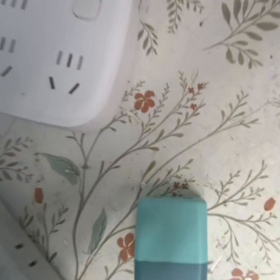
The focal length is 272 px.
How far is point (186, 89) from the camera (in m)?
0.182
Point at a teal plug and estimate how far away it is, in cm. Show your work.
Position in the image: (171, 243)
Edges: (134, 241), (207, 241)
Span in pixels = 207 - 134 = 73 px
Real span ≈ 4.0 cm
Depth = focal length · real span / span in pixels = 272 · 4.0 / 73 = 14.9 cm
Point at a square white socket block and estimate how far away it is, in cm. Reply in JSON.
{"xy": [44, 34], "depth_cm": 15.9}
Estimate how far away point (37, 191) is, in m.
0.184
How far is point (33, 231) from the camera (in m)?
0.182
